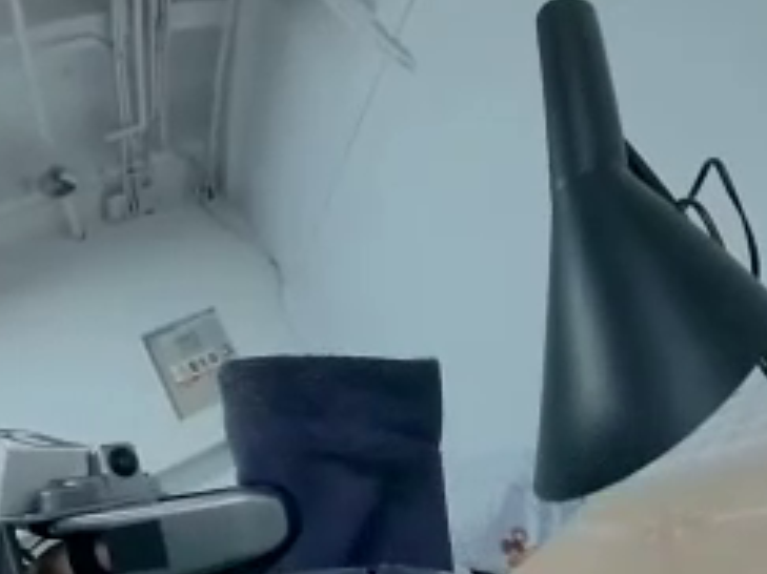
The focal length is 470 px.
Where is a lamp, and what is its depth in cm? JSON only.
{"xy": [654, 320], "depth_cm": 17.9}
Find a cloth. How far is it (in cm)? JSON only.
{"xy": [348, 433], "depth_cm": 18.3}
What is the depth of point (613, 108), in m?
0.25
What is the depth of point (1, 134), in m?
2.09
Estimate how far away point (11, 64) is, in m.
1.81
